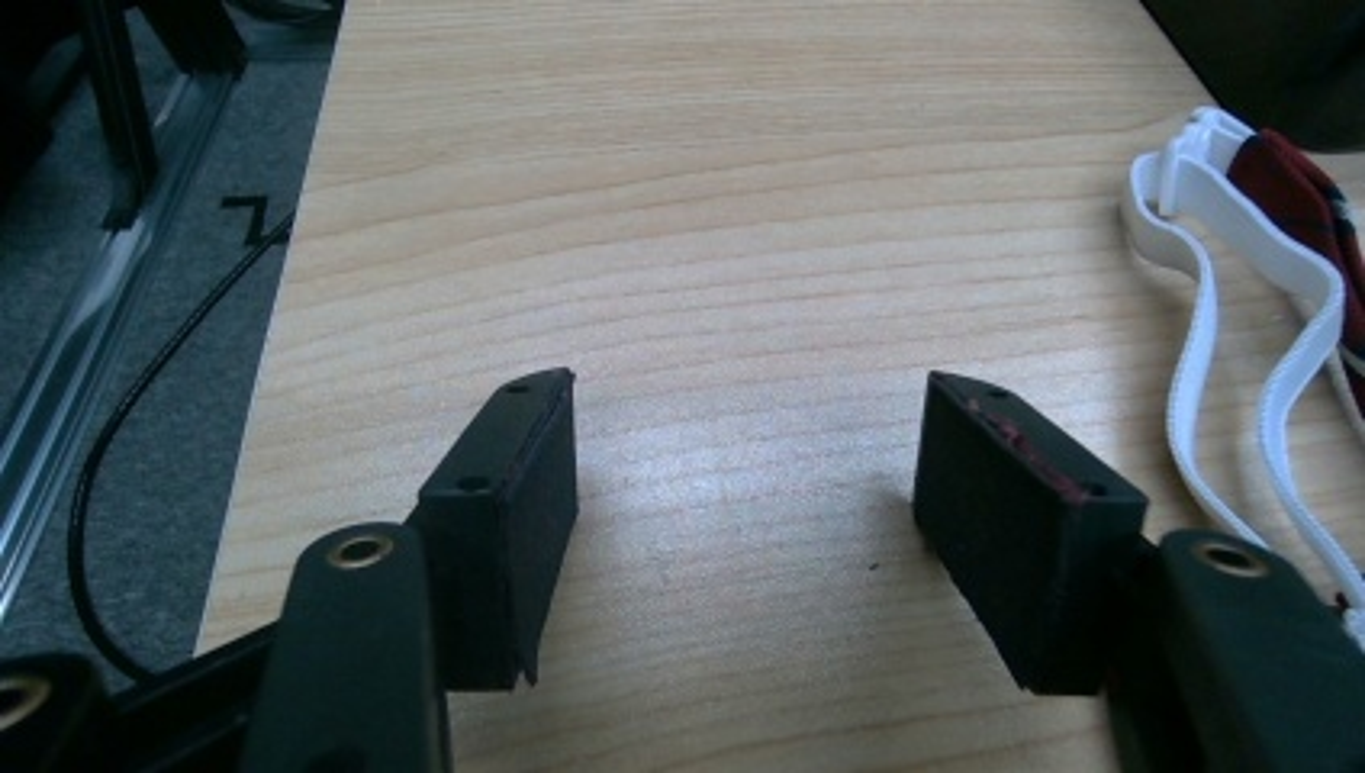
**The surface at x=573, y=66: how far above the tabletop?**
0.0cm

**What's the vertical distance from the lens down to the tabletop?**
10.5cm

